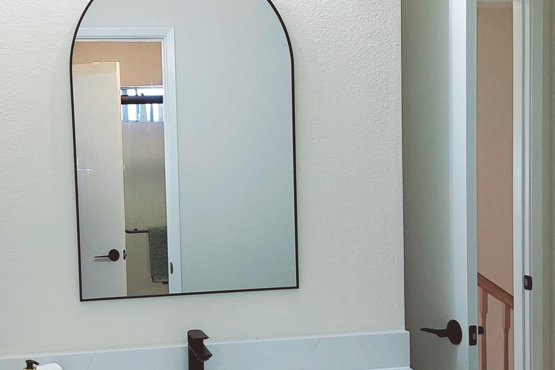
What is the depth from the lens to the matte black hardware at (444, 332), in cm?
206.2
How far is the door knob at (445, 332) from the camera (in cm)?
206.2
